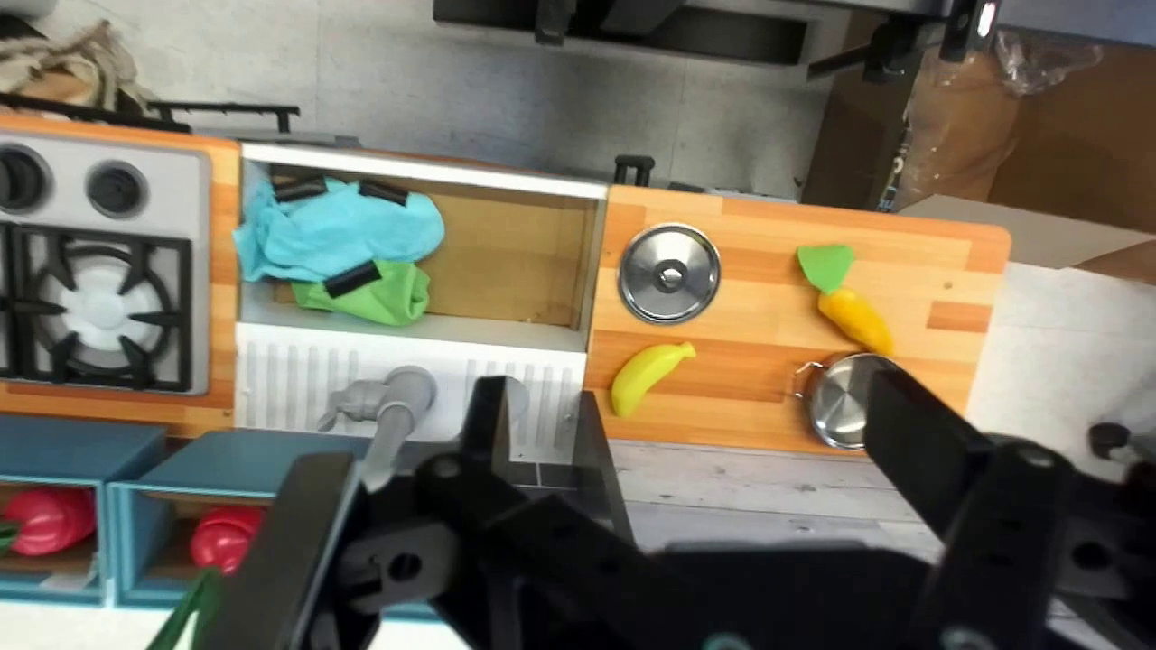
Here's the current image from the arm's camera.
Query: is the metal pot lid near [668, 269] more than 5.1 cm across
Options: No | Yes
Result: Yes
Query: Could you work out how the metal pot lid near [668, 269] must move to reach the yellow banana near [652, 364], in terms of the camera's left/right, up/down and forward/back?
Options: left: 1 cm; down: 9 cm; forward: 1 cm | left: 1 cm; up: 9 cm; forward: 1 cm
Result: left: 1 cm; down: 9 cm; forward: 1 cm
